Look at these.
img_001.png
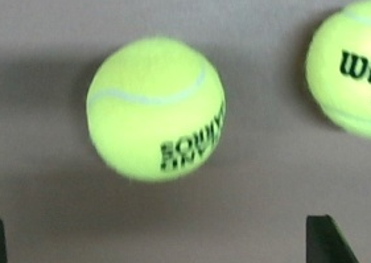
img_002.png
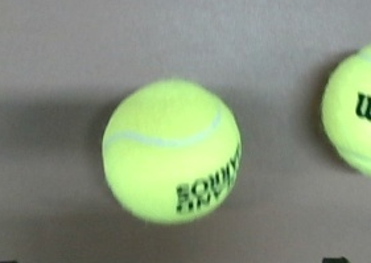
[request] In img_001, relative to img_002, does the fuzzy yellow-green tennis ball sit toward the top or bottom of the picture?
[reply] Top
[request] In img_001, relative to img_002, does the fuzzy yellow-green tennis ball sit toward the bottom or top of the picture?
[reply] Top
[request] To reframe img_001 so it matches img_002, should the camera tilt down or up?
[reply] Up
